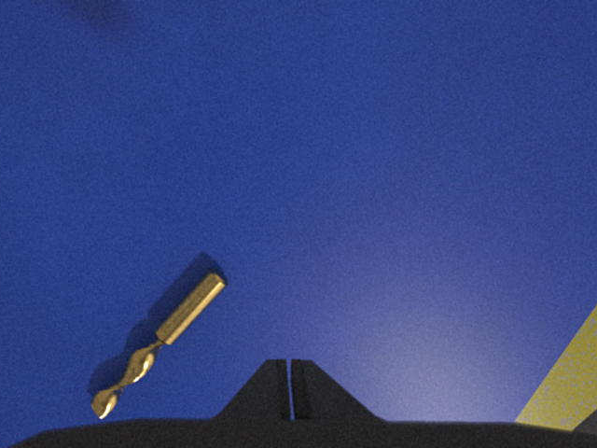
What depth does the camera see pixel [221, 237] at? 19.8 centimetres
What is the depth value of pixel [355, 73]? 18.8 centimetres
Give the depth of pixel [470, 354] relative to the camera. 22.1 centimetres
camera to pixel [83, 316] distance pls 19.9 centimetres
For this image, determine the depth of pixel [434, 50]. 18.9 centimetres
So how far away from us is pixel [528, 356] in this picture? 22.4 centimetres
